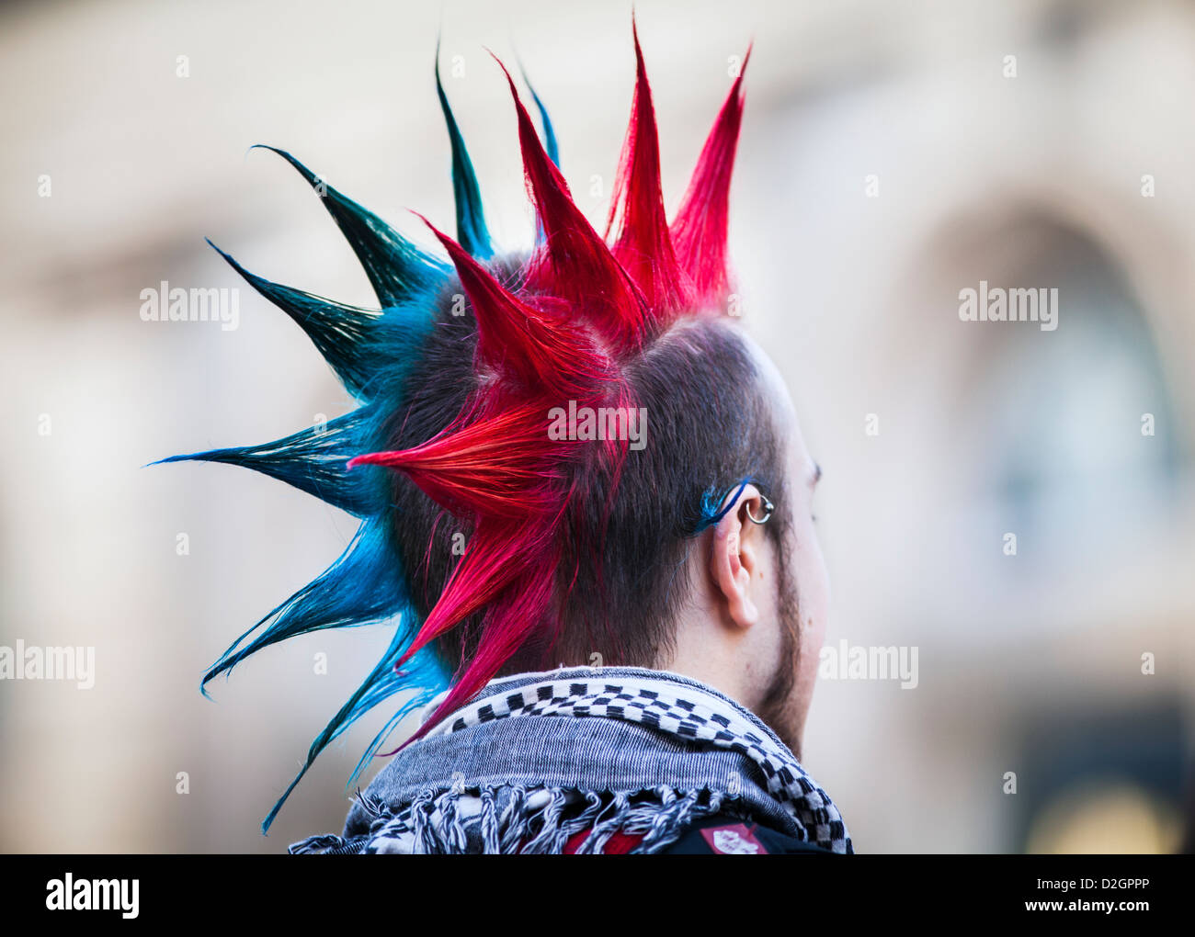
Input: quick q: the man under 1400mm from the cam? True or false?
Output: True.
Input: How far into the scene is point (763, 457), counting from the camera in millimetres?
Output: Approx. 605mm.
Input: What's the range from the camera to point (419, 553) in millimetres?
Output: Approx. 605mm.
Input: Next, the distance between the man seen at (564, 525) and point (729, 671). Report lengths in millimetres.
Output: Approx. 100mm.
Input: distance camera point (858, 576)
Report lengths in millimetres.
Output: Approx. 879mm.
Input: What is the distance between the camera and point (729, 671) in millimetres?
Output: Approx. 590mm.
